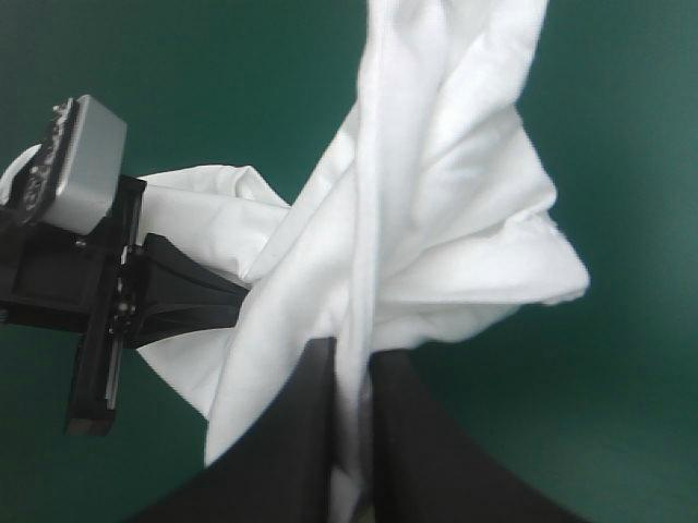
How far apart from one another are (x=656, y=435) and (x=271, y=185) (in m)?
0.25

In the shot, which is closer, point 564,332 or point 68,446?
point 564,332

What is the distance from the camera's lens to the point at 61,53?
1.736ft

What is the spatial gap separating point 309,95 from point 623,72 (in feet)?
0.59

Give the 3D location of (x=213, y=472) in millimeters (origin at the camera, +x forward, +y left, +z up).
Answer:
(71, 18, -31)

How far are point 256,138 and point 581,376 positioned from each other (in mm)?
245

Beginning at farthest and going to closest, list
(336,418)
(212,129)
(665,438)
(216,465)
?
1. (212,129)
2. (665,438)
3. (336,418)
4. (216,465)

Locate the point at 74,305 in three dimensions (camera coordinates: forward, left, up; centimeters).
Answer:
(24.8, 12.5, -3.2)

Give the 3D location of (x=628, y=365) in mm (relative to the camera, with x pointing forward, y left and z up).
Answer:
(229, -118, -55)

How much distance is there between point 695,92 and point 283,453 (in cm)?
23.6

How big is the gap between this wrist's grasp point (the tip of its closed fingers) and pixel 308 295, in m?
0.02

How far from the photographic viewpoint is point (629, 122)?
241mm

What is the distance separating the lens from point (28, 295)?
239 mm

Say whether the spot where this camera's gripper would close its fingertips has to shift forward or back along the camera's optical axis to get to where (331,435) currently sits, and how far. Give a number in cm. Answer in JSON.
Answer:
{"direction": "back", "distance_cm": 2.5}

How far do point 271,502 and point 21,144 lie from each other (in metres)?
0.59

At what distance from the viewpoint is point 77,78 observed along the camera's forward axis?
50.7cm

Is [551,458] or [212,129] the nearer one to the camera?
[551,458]

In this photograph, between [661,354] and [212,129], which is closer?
[661,354]

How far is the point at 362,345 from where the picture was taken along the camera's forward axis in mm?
102

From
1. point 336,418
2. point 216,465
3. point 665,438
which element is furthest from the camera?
point 665,438

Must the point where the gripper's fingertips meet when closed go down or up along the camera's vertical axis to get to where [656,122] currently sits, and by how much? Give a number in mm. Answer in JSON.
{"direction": "up", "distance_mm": 81}

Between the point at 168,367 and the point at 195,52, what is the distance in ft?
0.77

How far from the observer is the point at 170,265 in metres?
0.27

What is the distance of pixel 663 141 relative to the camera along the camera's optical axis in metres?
0.23

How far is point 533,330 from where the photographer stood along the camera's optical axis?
0.25m

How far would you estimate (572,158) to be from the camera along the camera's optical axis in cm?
25.2

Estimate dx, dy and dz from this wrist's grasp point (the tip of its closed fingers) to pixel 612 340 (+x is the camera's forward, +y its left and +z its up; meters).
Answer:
(0.111, -0.112, -0.013)
